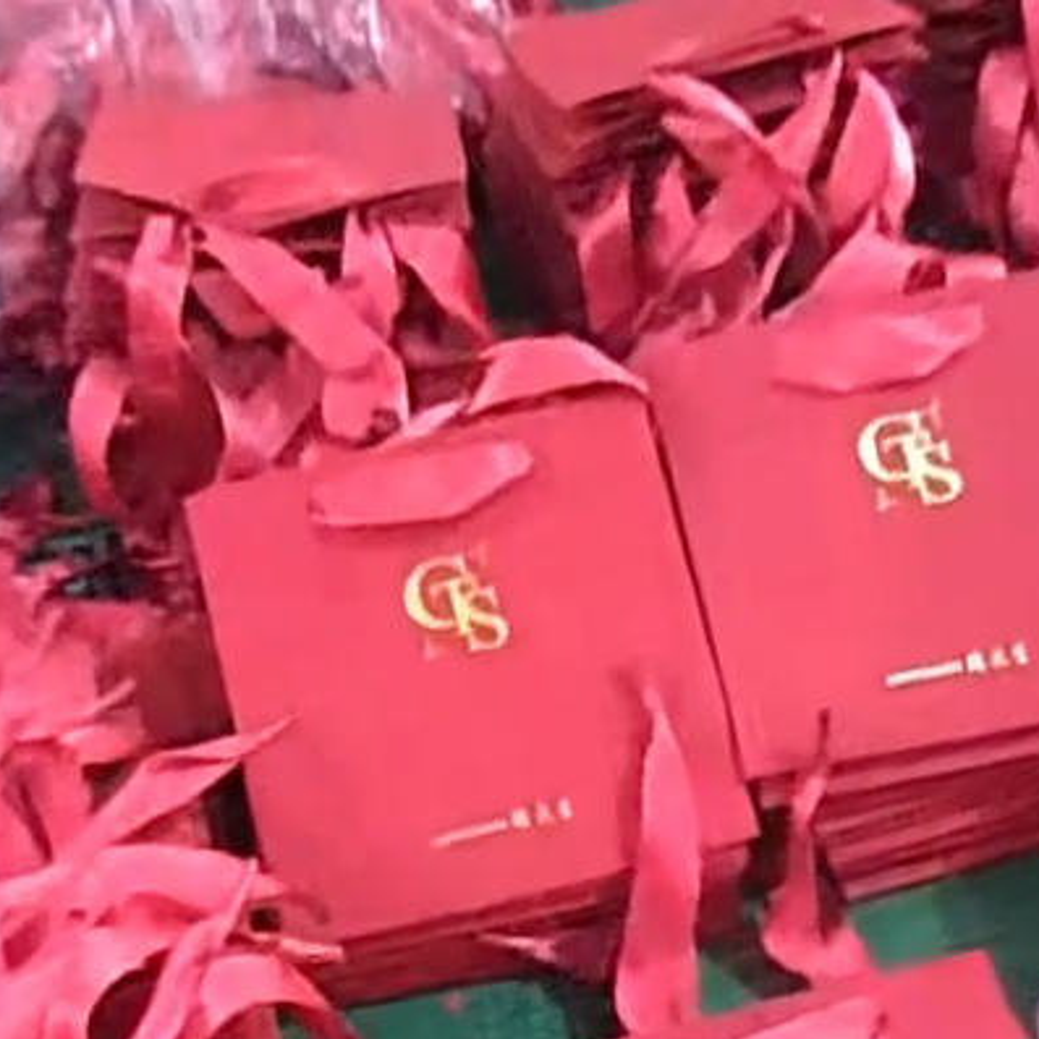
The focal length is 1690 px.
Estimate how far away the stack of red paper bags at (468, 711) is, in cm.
50.4
